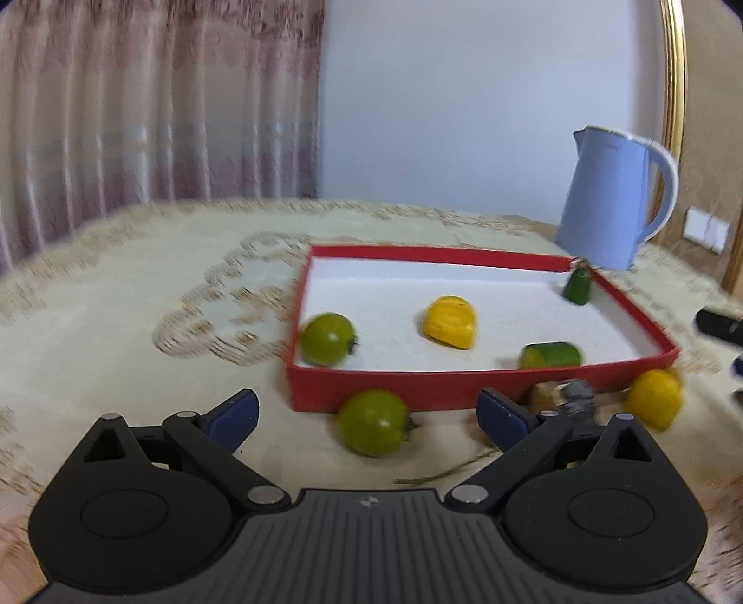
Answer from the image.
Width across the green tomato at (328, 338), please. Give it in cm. 3.9
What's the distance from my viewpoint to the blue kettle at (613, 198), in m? 0.434
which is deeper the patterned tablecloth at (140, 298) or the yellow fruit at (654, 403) patterned tablecloth
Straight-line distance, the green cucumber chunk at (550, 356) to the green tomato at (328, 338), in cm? 14.3
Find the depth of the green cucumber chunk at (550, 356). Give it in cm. 20.0
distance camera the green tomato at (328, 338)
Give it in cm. 21.4
